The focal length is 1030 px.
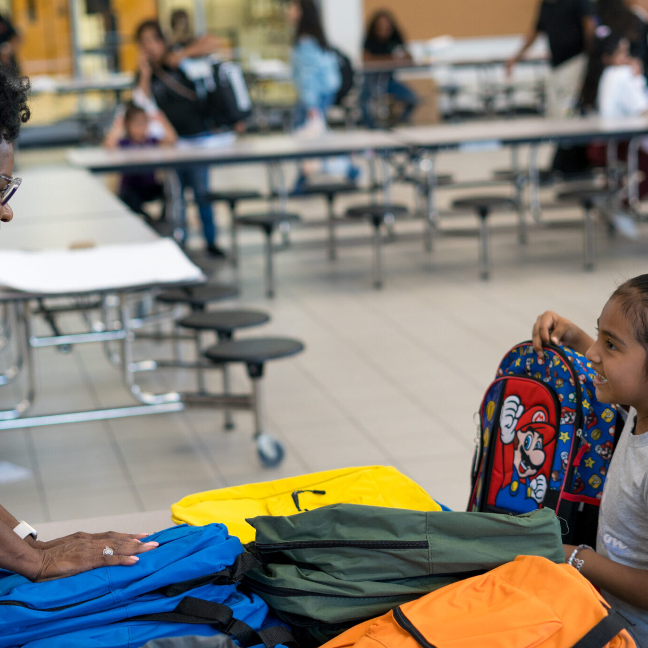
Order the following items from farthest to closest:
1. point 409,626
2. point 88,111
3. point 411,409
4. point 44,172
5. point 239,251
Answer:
point 88,111
point 239,251
point 44,172
point 411,409
point 409,626

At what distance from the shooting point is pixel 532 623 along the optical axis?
137 cm

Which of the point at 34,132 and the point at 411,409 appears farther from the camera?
the point at 34,132

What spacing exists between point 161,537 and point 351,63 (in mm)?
9036

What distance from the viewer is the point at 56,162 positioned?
1147 cm

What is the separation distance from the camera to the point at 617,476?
1652 mm

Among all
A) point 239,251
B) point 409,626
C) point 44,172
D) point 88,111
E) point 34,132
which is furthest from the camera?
point 88,111

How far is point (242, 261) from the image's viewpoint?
7.09 m

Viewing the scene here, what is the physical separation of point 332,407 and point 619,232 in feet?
12.6

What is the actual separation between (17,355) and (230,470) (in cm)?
163

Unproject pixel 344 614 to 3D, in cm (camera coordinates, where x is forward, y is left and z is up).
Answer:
(148, -3, -42)

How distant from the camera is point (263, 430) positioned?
377 centimetres

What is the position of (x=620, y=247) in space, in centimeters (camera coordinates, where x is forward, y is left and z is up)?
(687, -195, 50)

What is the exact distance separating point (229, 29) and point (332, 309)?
9391 mm

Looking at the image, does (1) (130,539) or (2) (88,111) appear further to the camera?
(2) (88,111)

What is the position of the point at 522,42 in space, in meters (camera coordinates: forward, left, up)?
(14.17, -2.69, 3.81)

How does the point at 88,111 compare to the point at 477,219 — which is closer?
the point at 477,219

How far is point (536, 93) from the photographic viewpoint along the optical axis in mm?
13168

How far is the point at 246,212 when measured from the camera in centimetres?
878

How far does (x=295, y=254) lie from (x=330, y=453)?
3.66m

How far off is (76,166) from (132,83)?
162 inches

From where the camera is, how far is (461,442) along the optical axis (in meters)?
3.77

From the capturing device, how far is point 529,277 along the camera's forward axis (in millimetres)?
6199
